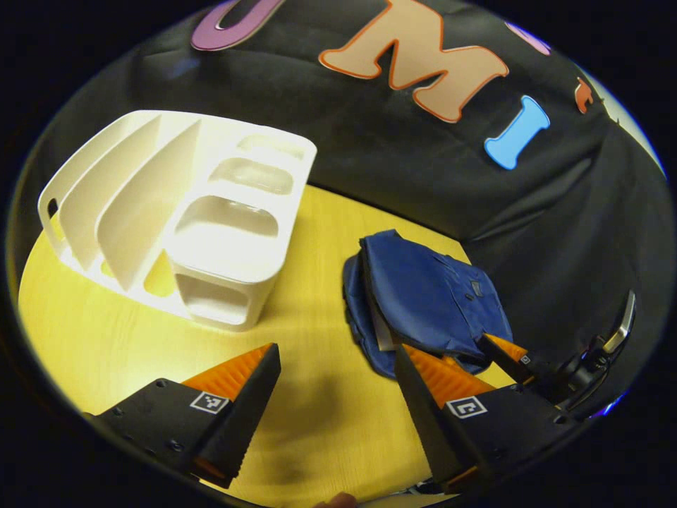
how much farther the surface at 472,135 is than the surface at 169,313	17.5 cm
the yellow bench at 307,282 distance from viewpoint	35.2 cm
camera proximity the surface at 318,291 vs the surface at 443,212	The surface at 318,291
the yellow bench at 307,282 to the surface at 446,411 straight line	30.7 cm
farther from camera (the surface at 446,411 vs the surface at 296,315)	The surface at 296,315
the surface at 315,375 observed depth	25.9 cm
